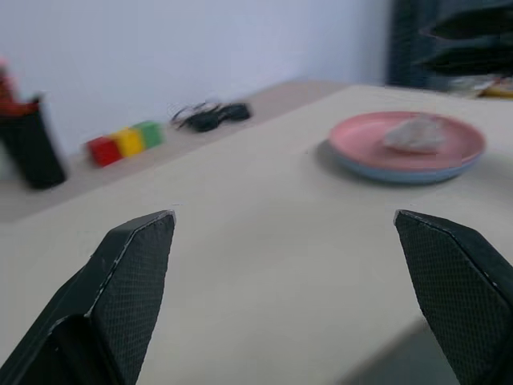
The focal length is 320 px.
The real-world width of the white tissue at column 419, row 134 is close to 0.047 metres.
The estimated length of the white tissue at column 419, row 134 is 0.067 metres.
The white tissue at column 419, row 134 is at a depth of 0.406 metres.
